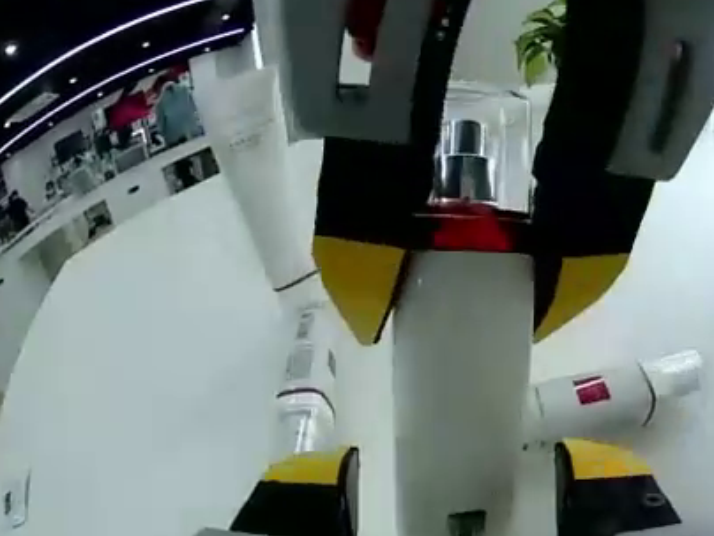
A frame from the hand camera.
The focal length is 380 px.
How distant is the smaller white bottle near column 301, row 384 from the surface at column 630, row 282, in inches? approx. 9.4 in
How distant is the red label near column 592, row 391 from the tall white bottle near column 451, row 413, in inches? approx. 3.7 in
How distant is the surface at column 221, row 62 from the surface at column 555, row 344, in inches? approx. 252.9 in
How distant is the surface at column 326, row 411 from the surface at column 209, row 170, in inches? approx. 128.5 in
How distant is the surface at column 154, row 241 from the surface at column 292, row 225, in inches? approx. 18.6 in
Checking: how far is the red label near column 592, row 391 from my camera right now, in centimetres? approx. 13.6 cm
